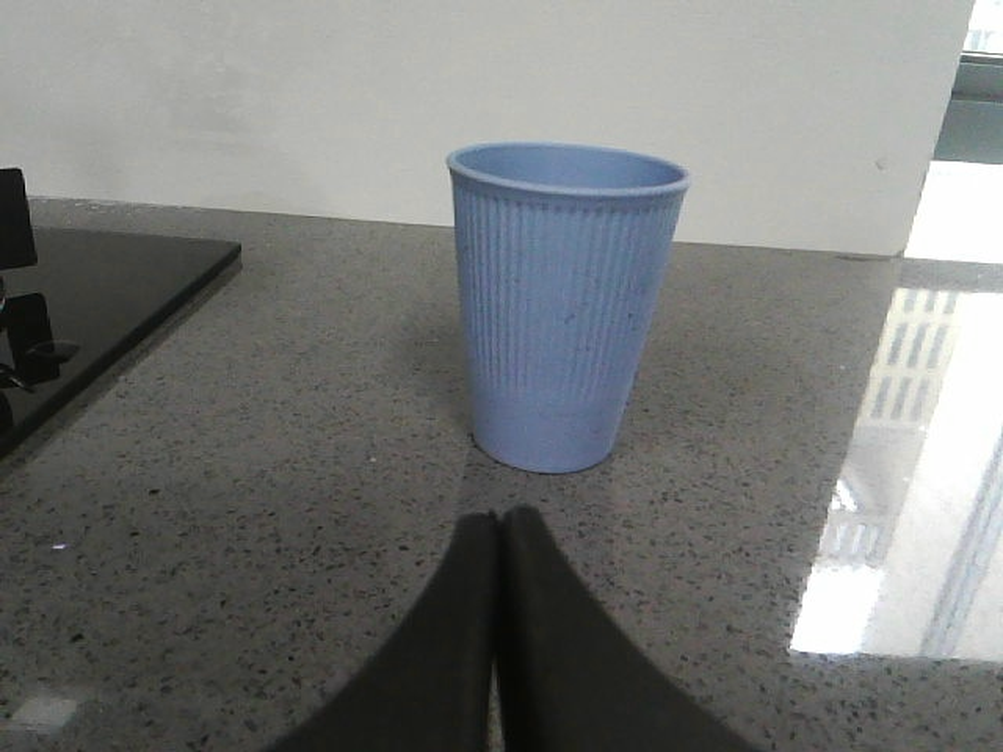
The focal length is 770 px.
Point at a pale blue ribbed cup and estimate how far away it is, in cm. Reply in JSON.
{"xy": [566, 226], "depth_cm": 22.9}
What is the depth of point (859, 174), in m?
0.55
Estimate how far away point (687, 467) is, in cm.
29.2
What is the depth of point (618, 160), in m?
0.29
